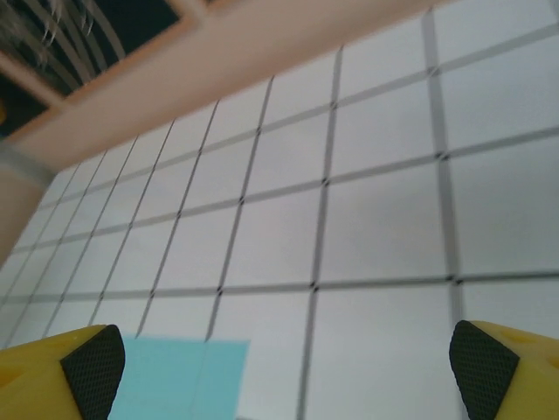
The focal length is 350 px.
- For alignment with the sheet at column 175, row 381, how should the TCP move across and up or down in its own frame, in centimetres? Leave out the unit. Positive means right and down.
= -9.3, 19.2
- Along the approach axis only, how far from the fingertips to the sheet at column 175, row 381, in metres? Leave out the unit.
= 0.135
